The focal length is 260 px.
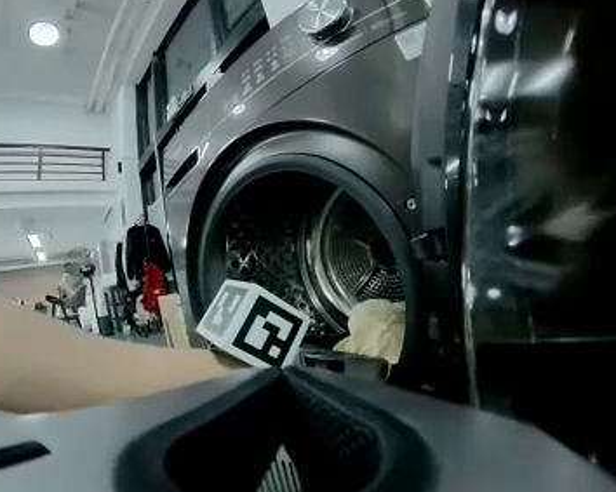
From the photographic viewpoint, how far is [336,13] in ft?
0.752

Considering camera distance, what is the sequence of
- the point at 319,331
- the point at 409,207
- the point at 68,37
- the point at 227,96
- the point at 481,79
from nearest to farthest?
the point at 481,79
the point at 409,207
the point at 227,96
the point at 319,331
the point at 68,37

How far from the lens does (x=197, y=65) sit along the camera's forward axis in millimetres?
2839

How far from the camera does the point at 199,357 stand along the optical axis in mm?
232

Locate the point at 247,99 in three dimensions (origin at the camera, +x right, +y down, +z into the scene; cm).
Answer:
(-8.1, -20.5, 32.9)

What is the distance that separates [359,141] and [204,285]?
1.265 ft

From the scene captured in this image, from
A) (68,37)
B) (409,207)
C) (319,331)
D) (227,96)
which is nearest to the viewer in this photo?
(409,207)

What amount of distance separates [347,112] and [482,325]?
230mm

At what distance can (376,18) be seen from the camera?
8.71 inches

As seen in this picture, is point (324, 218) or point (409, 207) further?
point (324, 218)

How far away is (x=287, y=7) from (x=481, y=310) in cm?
195.4

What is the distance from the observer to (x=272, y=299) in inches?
9.21

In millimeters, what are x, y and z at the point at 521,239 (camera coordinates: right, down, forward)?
(90, -2, 95)

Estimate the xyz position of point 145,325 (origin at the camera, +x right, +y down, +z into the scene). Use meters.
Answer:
(-1.982, 1.006, 2.785)

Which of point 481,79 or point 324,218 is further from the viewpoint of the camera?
point 324,218

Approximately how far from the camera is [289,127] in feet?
1.006

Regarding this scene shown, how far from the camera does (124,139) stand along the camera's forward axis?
3.835 meters

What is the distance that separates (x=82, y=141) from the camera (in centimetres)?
403.4

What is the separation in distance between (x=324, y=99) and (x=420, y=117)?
0.142 m

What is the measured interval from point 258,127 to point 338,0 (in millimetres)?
183

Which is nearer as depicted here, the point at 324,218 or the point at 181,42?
the point at 324,218

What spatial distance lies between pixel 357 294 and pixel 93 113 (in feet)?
21.978

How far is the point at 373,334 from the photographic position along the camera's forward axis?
33.2 centimetres
